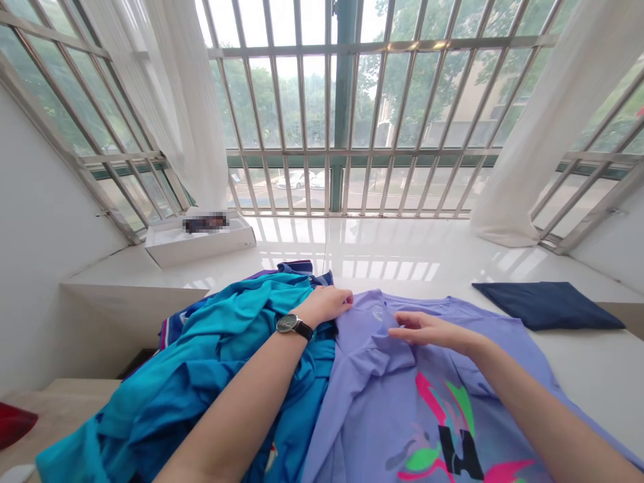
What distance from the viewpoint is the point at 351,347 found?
0.351 m

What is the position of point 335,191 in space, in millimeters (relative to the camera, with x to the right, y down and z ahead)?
(73, -359, 1124)

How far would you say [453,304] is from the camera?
0.474 metres

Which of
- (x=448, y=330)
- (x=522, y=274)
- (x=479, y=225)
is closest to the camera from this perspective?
(x=448, y=330)

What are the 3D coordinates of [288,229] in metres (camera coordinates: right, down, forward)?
(-0.209, -0.100, 1.282)

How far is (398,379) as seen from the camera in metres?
0.333

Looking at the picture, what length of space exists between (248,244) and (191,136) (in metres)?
0.597

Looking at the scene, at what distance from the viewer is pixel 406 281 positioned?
4.911 feet

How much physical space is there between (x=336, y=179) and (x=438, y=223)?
25.57 inches

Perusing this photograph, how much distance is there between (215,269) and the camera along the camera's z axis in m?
0.831

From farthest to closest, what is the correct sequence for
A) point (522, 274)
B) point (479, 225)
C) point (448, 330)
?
1. point (522, 274)
2. point (479, 225)
3. point (448, 330)

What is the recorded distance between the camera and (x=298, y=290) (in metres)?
0.440

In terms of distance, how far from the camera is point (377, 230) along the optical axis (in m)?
1.223

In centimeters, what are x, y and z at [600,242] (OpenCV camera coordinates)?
(92.6, 0.3, 68.6)

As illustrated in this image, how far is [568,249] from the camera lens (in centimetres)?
76.5

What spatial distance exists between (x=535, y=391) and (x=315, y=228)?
1.105m

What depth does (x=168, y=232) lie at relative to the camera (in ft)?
2.820

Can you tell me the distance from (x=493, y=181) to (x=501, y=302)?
715mm

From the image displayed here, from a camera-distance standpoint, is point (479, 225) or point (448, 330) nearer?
point (448, 330)

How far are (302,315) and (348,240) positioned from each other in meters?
1.000

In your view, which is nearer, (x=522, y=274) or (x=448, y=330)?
(x=448, y=330)

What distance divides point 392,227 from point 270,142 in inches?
33.45
